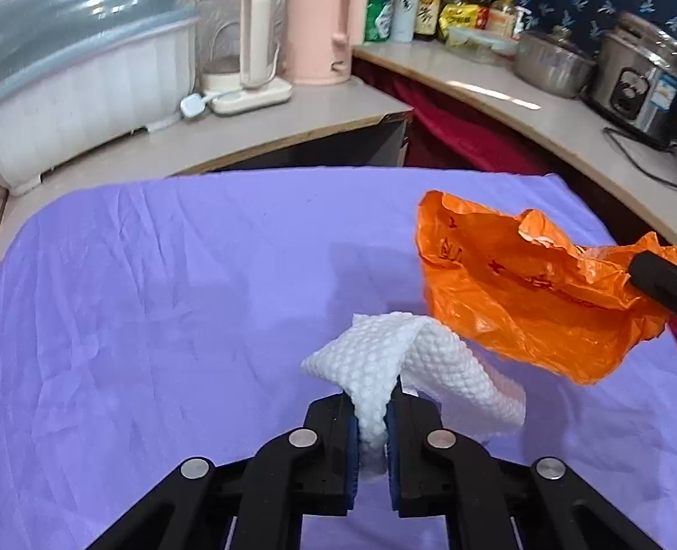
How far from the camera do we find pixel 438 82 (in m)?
0.52

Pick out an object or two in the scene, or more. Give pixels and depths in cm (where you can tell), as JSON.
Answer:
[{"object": "grey lid", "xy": [75, 4]}, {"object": "orange plastic bag", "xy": [521, 279]}, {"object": "pink kettle", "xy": [320, 32], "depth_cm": 53.0}, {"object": "purple cloth", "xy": [171, 308], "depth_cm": 22.8}, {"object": "white dimpled paper towel", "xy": [418, 359], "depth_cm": 11.0}, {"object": "rice cooker", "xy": [642, 78], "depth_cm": 40.6}]

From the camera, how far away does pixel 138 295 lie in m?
0.23

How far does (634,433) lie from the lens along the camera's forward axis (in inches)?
6.77

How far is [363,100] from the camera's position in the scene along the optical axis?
0.57m

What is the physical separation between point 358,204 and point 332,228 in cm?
4.0

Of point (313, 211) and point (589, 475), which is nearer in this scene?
point (589, 475)

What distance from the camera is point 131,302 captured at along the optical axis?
8.96 inches

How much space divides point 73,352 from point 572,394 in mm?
354

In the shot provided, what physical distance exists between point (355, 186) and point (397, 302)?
0.449 feet

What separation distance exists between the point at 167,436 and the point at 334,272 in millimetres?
160

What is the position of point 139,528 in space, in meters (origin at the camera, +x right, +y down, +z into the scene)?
(-0.040, 0.047, 0.046)

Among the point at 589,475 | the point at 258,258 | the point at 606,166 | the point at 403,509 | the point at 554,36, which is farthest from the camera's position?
the point at 554,36

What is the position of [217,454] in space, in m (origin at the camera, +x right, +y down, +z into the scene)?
(-0.068, 0.097, 0.168)

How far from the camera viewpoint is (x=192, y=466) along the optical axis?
0.07m

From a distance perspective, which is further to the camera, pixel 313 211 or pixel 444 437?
pixel 313 211

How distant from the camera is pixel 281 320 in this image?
229 mm

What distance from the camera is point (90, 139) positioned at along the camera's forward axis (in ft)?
1.31
